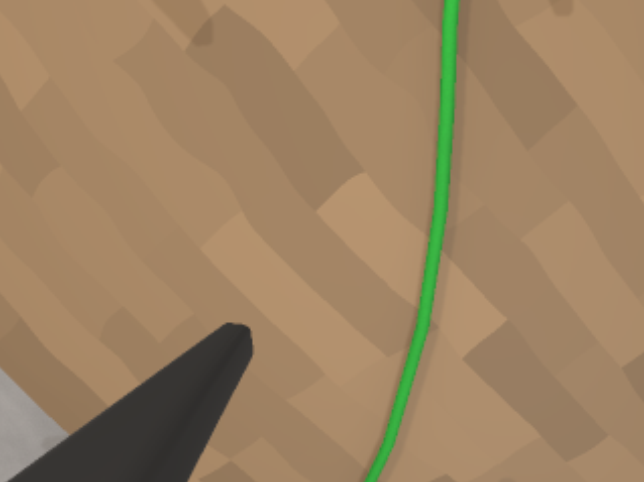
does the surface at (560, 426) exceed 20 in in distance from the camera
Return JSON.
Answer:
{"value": false}
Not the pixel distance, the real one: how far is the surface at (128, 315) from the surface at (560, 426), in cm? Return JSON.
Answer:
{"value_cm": 17.1}
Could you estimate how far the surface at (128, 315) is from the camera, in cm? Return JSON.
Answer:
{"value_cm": 21.7}
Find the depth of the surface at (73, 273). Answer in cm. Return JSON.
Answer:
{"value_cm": 21.3}
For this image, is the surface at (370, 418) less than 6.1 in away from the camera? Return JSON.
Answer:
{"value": false}
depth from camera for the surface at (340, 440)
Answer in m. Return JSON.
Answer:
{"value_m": 0.227}
